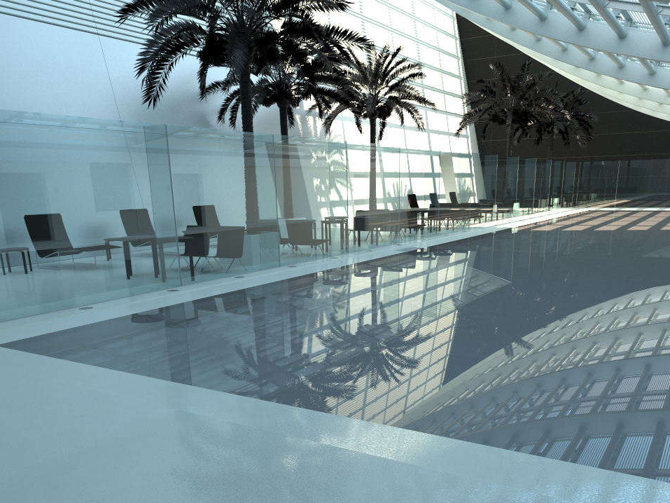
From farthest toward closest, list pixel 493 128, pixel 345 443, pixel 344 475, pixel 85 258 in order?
pixel 493 128
pixel 85 258
pixel 345 443
pixel 344 475

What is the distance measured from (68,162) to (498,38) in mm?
37030

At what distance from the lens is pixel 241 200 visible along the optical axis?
12169 mm

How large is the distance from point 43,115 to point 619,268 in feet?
33.8

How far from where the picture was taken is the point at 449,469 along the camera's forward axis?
11.5 feet

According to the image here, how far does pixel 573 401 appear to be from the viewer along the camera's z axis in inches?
185

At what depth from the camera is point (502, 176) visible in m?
25.6

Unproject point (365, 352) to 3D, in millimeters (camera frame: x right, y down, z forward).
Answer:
(323, 1048, 6320)

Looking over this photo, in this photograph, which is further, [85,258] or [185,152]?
[185,152]

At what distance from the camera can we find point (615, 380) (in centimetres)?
521

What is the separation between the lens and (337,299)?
31.0 feet

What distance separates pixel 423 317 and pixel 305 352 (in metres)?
2.22

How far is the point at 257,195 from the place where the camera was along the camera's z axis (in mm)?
12555

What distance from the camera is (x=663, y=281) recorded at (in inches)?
412

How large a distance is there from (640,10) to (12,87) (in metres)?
13.7

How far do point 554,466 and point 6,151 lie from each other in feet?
25.4

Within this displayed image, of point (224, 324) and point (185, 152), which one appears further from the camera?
point (185, 152)

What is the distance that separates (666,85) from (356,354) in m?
17.9

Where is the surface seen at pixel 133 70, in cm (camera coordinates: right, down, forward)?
(-575, -505, 1885)

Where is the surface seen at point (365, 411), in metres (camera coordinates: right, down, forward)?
(0.23, 1.22, 4.59)

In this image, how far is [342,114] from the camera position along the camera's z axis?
92.9 feet

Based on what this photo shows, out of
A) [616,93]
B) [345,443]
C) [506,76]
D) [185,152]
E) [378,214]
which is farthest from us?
[616,93]
